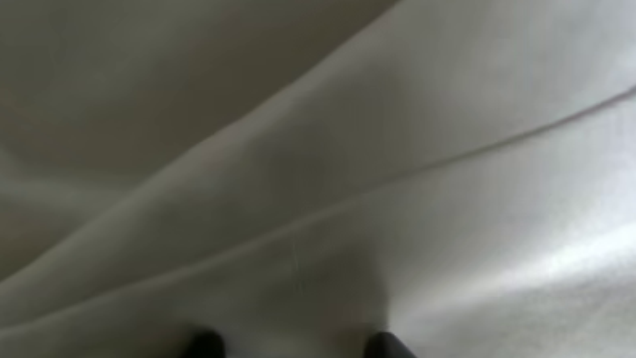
Estimate the real-world distance between pixel <338, 23> and pixel <295, 283>.
4.4 centimeters
I want to know how far pixel <620, 307> is from the camera.
9.7 centimeters
At what distance from the camera does pixel <385, 184> appear?
8.7 centimeters
distance camera pixel <350, 320>
9.3 centimeters
